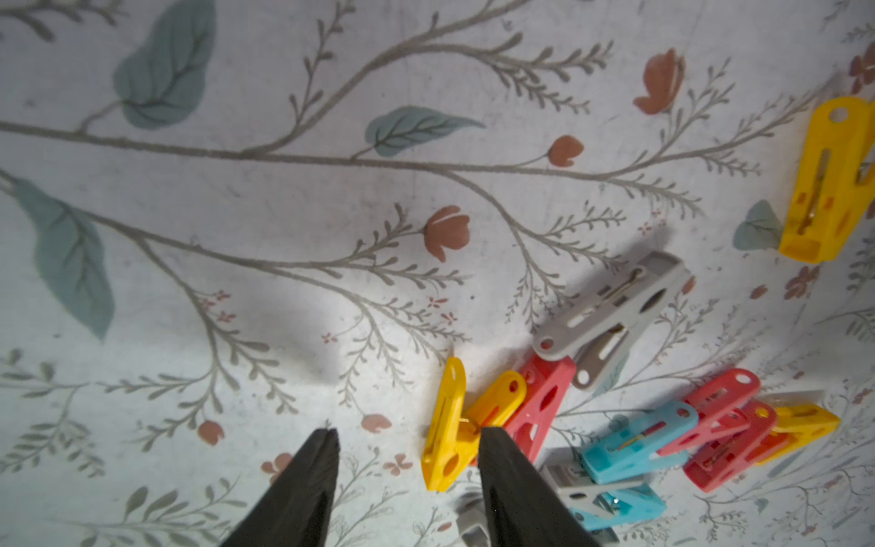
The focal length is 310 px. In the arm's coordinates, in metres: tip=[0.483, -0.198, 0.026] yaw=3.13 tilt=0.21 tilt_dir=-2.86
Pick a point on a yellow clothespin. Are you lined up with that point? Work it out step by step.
Yellow clothespin: pixel (454, 434)
Spot straight below the gripper: (404, 384)
Offset right in the picture ≈ 0.015 m
Offset up in the picture ≈ -0.012 m
Picture right, in the arm's axes = (cos(yaw), sin(yaw)) = (cos(3.13), sin(3.13)) = (-1.000, 0.012)
Picture up, in the arm's axes = (-sin(yaw), cos(yaw)) = (-0.012, -1.000)
Move = offset right · picture right + offset up · picture up = 0.015 · (-1.000, 0.012) + (-0.012) · (-0.012, -1.000) = (-0.015, 0.012) m
Goal = tip + move = (0.483, -0.198) + (-0.015, 0.012) = (0.468, -0.186) m
Length of the move = √((-0.015)² + 0.012²) = 0.019 m
Lined up (within 0.02 m)? 0.019 < 0.02, so yes
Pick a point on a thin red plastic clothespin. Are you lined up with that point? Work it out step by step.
Thin red plastic clothespin: pixel (727, 456)
Spot straight below the gripper: (404, 384)
Offset right in the picture ≈ 0.175 m
Offset up in the picture ≈ -0.069 m
Picture right, in the arm's axes = (cos(yaw), sin(yaw)) = (cos(3.13), sin(3.13)) = (-1.000, 0.012)
Picture up, in the arm's axes = (-sin(yaw), cos(yaw)) = (-0.012, -1.000)
Move = offset right · picture right + offset up · picture up = 0.175 · (-1.000, 0.012) + (-0.069) · (-0.012, -1.000) = (-0.174, 0.071) m
Goal = tip + move = (0.483, -0.198) + (-0.174, 0.071) = (0.309, -0.127) m
Length of the move = √((-0.174)² + 0.071²) = 0.188 m
Lined up (within 0.02 m)? 0.188 ≥ 0.02, so no
